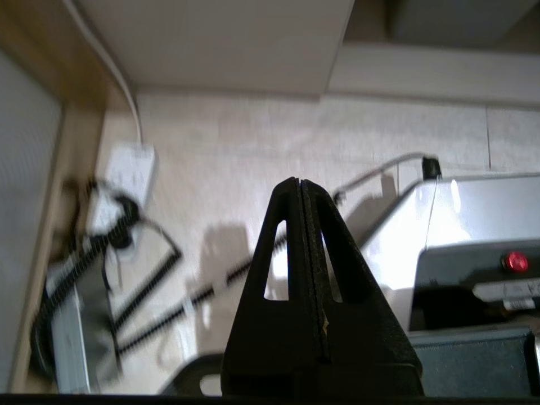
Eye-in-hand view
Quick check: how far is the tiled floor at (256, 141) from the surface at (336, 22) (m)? About 0.277 m, straight-line.
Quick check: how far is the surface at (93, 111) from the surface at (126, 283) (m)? About 0.357 m, straight-line.
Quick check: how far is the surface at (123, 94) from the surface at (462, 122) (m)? About 0.718 m, straight-line.
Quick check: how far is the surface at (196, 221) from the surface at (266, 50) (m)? About 0.354 m, straight-line.
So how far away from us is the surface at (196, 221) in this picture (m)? The camera is 0.739 m from the surface at (196, 221).
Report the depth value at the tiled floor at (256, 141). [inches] Close to 29.8 in.
